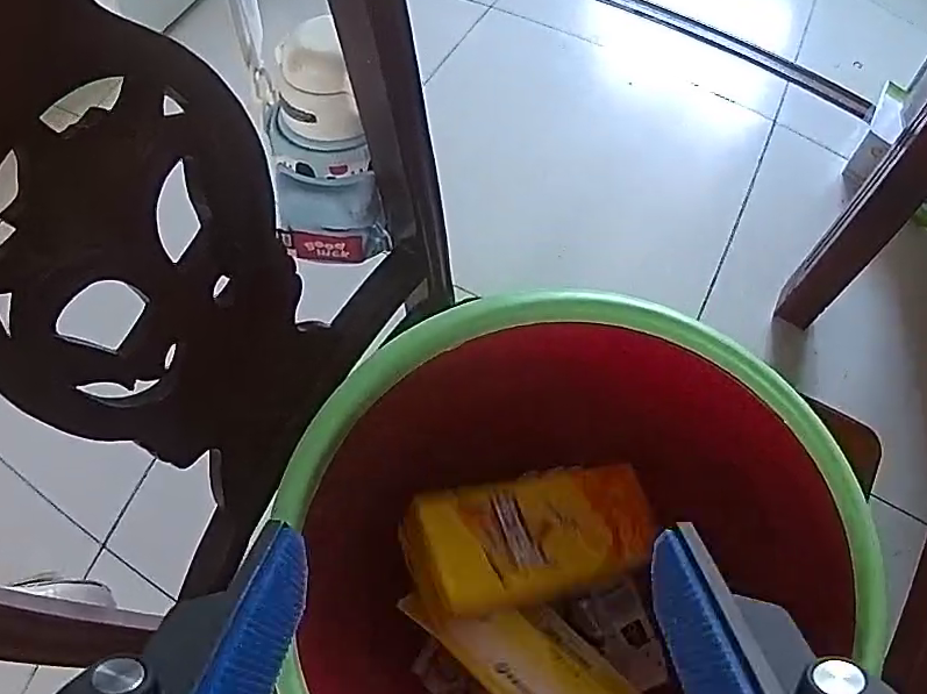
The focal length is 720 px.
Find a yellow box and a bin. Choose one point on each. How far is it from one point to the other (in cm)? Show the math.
Yellow box: pixel (547, 535), depth ≈ 34.8 cm
Bin: pixel (494, 388), depth ≈ 32.4 cm
Difference in the image plane ≈ 7.9 cm
Depth difference = 34.8 - 32.4 = 2.4 cm
Total distance = √(difference in the image plane² + depth difference²) = √(7.9² + 2.4²) = 8.3 cm
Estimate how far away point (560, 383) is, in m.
0.331
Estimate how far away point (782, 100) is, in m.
1.218
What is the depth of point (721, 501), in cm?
34.2
